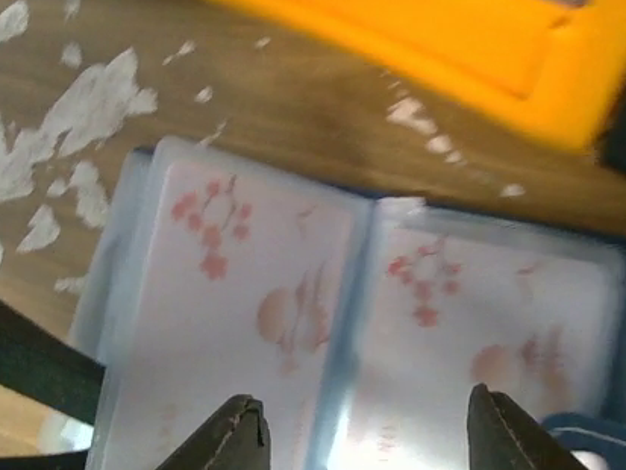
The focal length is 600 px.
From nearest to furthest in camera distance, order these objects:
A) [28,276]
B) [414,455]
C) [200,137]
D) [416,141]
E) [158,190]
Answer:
[158,190] → [414,455] → [416,141] → [200,137] → [28,276]

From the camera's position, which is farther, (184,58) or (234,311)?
(184,58)

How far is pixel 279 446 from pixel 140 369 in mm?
46

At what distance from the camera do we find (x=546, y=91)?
4.36 inches

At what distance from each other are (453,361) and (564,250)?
37mm

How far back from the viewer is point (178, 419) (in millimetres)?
128

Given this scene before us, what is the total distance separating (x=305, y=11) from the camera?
0.459 feet

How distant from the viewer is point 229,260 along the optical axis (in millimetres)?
132

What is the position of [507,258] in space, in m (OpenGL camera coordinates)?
(0.046, -0.006, -0.137)

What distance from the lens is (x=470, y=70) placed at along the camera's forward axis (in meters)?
0.12

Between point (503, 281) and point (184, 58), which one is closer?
point (503, 281)

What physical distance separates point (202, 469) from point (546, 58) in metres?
0.09

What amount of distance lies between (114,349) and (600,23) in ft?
0.36

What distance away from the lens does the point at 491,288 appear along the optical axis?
0.14 metres

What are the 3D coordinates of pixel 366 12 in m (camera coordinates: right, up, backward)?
(0.012, 0.049, -0.131)

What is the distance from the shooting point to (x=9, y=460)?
0.451ft

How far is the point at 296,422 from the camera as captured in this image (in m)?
0.15

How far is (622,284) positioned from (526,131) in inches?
1.68

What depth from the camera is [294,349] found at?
14.9cm

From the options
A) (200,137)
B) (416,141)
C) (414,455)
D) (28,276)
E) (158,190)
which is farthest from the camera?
(28,276)

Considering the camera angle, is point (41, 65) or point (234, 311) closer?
point (234, 311)

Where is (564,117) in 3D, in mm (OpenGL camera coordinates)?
(49, 23, -111)

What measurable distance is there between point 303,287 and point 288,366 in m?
0.02
